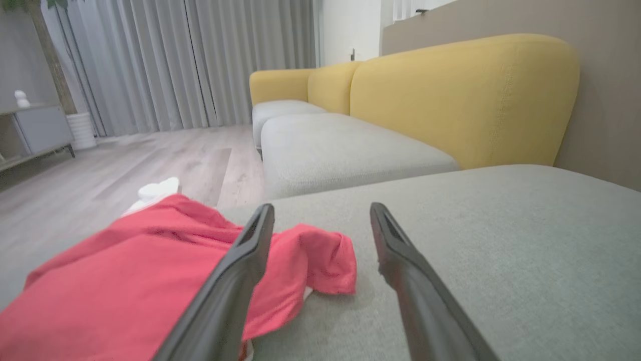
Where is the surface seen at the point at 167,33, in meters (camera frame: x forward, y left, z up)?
(2.828, 1.837, 1.883)

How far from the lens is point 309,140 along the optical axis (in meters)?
0.855

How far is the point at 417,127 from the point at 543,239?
75.6 centimetres

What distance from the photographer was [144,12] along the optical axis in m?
2.697

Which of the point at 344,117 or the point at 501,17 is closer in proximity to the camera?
the point at 501,17

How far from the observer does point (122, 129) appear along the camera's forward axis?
307.4 centimetres

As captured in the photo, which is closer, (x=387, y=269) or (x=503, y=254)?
(x=387, y=269)

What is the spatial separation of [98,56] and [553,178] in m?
4.114

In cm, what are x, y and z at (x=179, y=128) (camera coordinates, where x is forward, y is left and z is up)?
(326.0, 191.3, 85.0)

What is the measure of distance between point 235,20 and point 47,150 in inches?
93.98

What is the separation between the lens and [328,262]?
22.5 cm

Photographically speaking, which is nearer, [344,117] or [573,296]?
[573,296]

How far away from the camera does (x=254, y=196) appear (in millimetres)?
1309

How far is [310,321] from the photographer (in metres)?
0.205

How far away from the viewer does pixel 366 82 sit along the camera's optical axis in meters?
1.363

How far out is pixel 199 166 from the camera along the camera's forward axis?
180.3 centimetres

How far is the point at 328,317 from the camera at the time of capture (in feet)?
0.682

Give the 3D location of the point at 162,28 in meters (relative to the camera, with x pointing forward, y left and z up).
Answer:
(2.794, 1.880, 1.931)

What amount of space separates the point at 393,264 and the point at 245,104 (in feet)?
12.007

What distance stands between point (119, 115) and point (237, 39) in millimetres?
1770

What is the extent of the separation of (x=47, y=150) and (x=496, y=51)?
9.731 ft

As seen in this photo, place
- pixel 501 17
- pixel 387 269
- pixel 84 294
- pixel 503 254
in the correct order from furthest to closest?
1. pixel 501 17
2. pixel 503 254
3. pixel 84 294
4. pixel 387 269

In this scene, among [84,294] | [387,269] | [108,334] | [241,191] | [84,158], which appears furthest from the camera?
[84,158]
